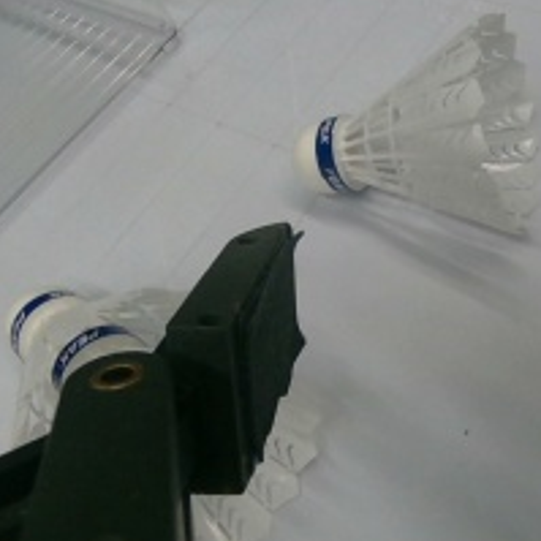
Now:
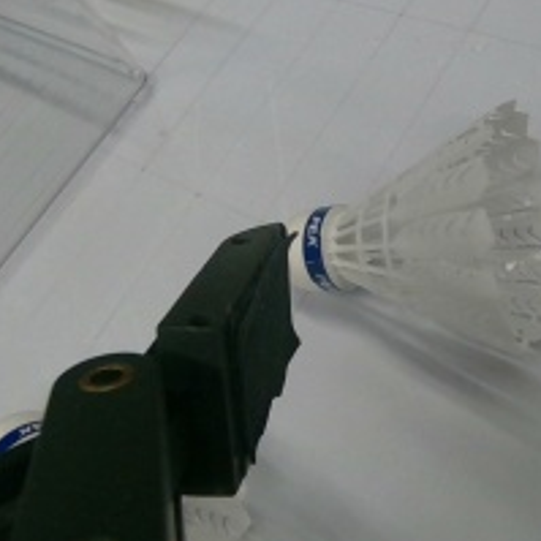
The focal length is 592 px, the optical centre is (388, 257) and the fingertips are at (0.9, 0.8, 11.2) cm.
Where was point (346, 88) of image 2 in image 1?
[357, 40]
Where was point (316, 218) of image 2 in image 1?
[330, 122]
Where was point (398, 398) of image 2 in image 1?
[397, 283]
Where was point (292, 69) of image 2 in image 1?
[308, 26]
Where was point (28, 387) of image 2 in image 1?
[53, 278]
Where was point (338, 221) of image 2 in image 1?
[346, 130]
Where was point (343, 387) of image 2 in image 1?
[349, 276]
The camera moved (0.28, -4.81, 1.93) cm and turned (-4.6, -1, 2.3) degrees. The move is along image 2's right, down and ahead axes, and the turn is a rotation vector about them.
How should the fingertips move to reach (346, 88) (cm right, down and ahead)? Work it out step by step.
Match in image 1: (357, 40)
Lens distortion: small
Without the rotation = (357, 40) rotated by (4.6, 1, -2.3) degrees = (357, -14)
Disparity in y = -14 - 88 = -102 px
Pixels from centre = -14 - 257 = -271 px
Depth = (focal length × move down - pixels from centre × move ahead) / disparity = (592 × (-4.81) - (-271) × 1.93) / (-102) = (-2847.52 - (-523.03)) / (-102) = -2324.49 / (-102) = 22.8 cm
Right of the camera = (x - centre x) × depth / focal length = (346 - 388) × 22.8 / 592 = -1.6 cm
Down from the camera = (y - centre y) × depth / focal length = (88 - 257) × 22.8 / 592 = -6.5 cm
Offset = (right, down, depth) - fingertips = (-1.6, -6.5, 22.8) - (0.9, 0.8, 11.2) = (-2.5, -7.3, 11.6) cm
Is that point where the fingertips would close? no
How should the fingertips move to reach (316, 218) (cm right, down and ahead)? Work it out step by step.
Match in image 1: (330, 122)
Lens distortion: small
Without the rotation = (330, 122) rotated by (4.6, 1, -2.3) degrees = (333, 74)
Disparity in y = 74 - 218 = -144 px
Pixels from centre = 74 - 257 = -183 px
Depth = (focal length × move down - pixels from centre × move ahead) / disparity = (592 × (-4.81) - (-183) × 1.93) / (-144) = (-2847.52 - (-353.19)) / (-144) = -2494.33 / (-144) = 17.3 cm
Right of the camera = (x - centre x) × depth / focal length = (316 - 388) × 17.3 / 592 = -2.1 cm
Down from the camera = (y - centre y) × depth / focal length = (218 - 257) × 17.3 / 592 = -1.1 cm
Offset = (right, down, depth) - fingertips = (-2.1, -1.1, 17.3) - (0.9, 0.8, 11.2) = (-3.0, -1.9, 6.1) cm
Is that point where the fingertips would close? no
